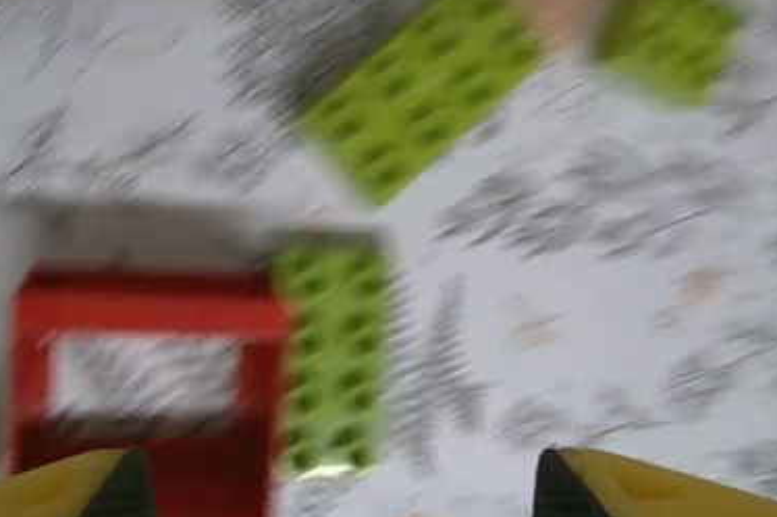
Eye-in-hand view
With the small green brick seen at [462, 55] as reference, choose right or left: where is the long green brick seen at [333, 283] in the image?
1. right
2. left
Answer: 2. left
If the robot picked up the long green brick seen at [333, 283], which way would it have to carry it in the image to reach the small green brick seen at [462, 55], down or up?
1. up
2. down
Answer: 1. up
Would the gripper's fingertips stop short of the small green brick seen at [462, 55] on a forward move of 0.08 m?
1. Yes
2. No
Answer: 1. Yes
